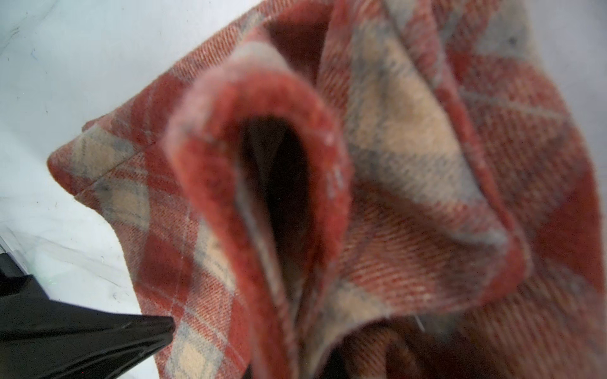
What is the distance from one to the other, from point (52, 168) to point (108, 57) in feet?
0.310

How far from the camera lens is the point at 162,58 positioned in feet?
0.500

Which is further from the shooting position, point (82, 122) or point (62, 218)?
point (62, 218)

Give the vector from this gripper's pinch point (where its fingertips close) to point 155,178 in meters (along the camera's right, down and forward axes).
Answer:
(-0.098, -0.056, 0.056)

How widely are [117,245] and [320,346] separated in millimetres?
230

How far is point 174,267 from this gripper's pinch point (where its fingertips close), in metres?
0.124

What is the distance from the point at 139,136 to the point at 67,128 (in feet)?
0.504

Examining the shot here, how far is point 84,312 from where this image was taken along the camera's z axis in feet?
0.391

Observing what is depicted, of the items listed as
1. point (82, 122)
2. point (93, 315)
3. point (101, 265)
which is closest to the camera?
point (93, 315)

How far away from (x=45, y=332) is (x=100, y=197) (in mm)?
91

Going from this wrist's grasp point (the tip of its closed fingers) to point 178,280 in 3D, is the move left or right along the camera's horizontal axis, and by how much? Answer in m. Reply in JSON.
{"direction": "left", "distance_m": 0.093}

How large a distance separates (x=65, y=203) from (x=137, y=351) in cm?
20.8

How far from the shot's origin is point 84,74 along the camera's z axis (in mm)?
193

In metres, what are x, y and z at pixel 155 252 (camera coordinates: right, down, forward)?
(-0.115, 0.050, 0.175)

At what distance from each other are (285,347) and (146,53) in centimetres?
20.0

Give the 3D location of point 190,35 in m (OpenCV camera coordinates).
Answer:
(-0.070, -0.094, 0.140)

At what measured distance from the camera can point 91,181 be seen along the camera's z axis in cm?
16.1

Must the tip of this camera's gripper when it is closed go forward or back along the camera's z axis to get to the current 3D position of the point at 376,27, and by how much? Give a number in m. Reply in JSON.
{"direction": "back", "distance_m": 0.037}

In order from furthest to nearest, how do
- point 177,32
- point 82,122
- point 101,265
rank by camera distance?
point 101,265
point 82,122
point 177,32

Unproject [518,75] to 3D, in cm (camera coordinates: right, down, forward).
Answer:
(6.4, -3.0, 6.1)

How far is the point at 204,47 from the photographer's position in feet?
0.370

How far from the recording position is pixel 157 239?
0.563 feet

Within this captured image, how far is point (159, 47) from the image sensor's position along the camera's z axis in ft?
0.501

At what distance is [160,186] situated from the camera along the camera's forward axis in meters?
0.152

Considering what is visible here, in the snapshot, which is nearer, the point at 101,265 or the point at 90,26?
the point at 90,26

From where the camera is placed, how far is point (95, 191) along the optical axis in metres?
0.165

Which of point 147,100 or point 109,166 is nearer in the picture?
point 147,100
